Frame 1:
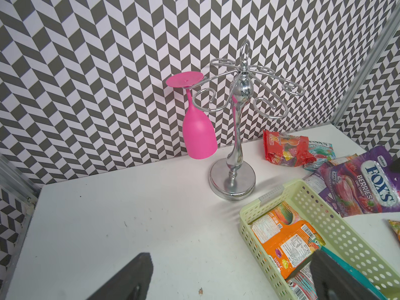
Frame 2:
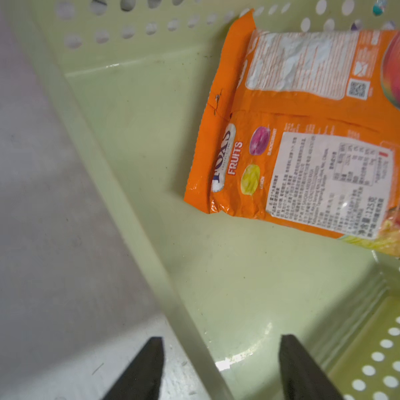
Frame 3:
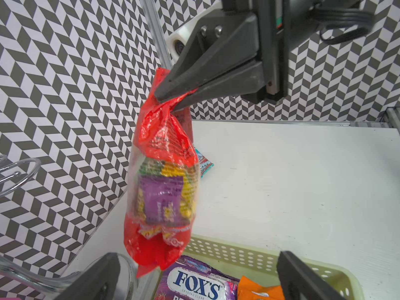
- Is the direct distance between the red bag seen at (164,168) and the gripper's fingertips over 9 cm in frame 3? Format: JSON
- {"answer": false}
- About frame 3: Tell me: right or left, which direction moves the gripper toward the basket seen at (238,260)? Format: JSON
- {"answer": "right"}
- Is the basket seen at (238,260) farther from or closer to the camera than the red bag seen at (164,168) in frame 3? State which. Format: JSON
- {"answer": "farther"}
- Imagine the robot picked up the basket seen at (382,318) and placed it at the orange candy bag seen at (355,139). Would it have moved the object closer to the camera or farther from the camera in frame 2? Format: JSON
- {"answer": "closer"}
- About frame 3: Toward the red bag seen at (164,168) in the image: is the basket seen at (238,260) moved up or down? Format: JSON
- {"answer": "up"}
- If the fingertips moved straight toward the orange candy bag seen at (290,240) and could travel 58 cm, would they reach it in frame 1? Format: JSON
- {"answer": true}
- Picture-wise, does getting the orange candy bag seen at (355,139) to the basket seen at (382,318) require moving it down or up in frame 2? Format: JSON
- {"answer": "down"}
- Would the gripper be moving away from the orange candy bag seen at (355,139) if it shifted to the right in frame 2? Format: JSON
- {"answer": false}
